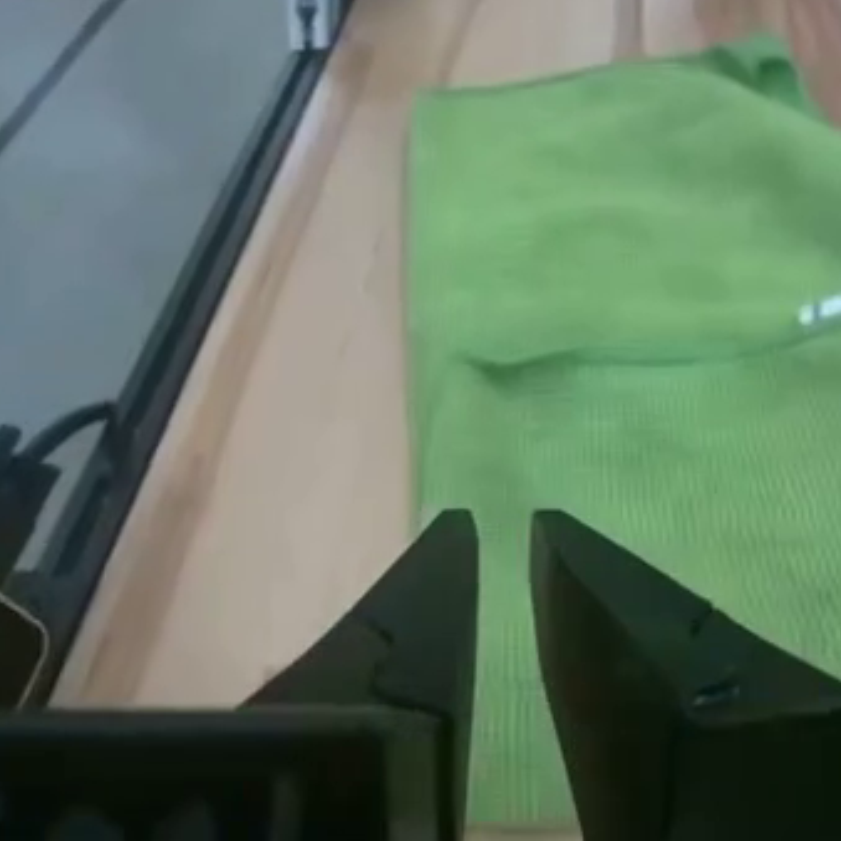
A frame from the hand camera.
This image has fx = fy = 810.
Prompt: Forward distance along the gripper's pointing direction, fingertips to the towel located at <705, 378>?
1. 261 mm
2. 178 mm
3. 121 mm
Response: 3. 121 mm

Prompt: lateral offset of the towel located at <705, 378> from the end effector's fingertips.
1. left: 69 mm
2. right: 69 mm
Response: 2. right: 69 mm

